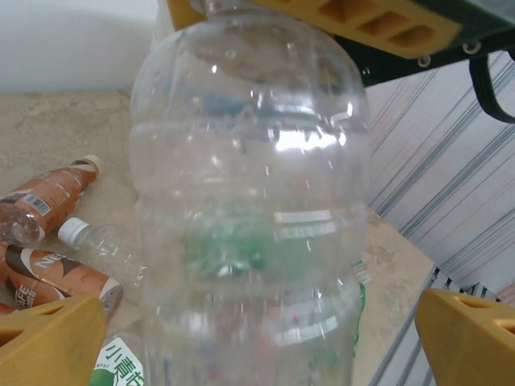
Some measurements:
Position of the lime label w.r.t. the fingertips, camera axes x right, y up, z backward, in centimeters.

(-11.9, -12.0, -17.7)

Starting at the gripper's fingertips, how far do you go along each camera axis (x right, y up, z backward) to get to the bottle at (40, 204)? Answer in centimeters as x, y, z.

(-23.1, 2.0, -24.1)

